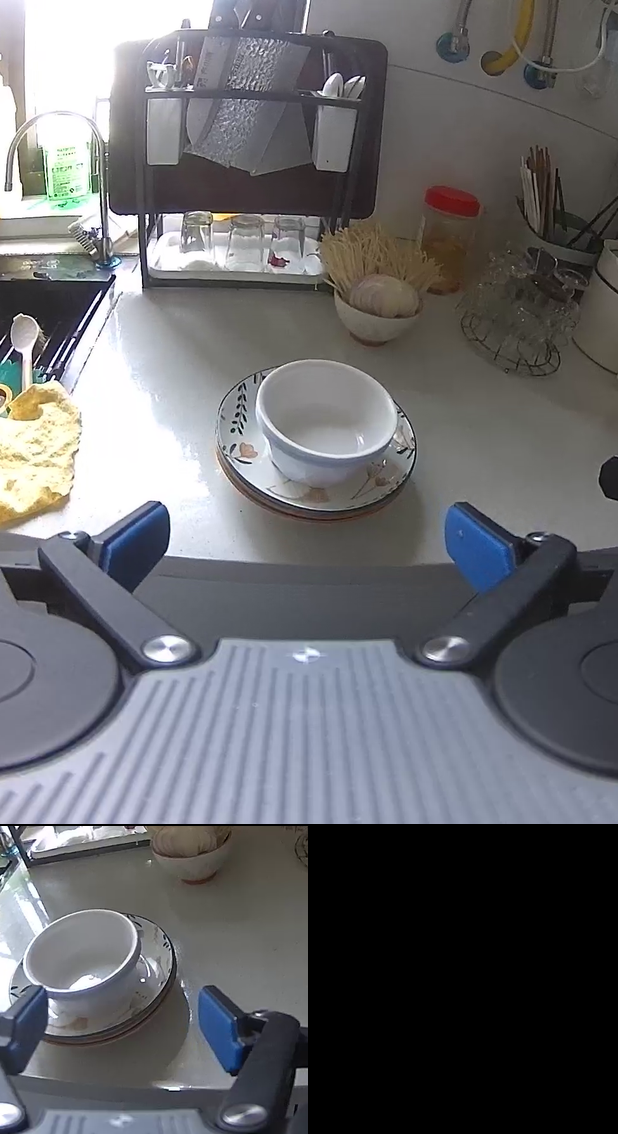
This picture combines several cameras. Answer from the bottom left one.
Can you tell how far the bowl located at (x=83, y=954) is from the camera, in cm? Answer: 47.0 centimeters
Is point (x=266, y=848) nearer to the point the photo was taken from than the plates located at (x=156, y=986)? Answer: no
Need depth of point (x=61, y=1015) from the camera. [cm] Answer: 42.9 centimeters
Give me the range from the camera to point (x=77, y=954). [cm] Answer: 46.7 centimeters
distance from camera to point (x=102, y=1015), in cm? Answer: 41.3 centimeters
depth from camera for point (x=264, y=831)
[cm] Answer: 65.4 centimeters
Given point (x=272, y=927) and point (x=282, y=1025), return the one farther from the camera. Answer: point (x=272, y=927)
